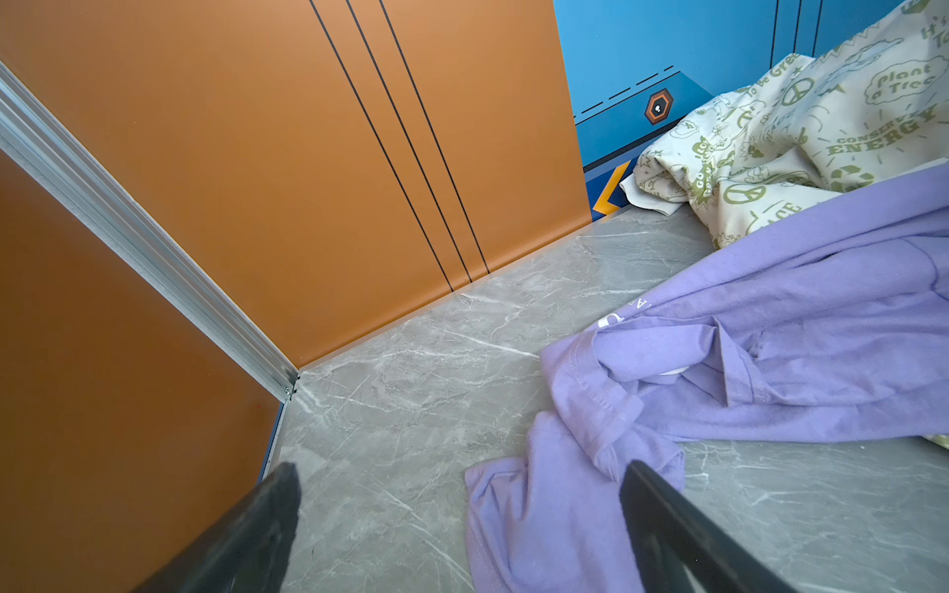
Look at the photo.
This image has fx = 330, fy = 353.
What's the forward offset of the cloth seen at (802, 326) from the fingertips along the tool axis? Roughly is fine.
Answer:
About 6 inches
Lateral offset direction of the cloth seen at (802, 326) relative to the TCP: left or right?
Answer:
Right
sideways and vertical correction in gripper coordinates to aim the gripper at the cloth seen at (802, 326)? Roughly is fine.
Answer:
11 inches to the right / 2 inches down
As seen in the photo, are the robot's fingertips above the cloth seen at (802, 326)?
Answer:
No
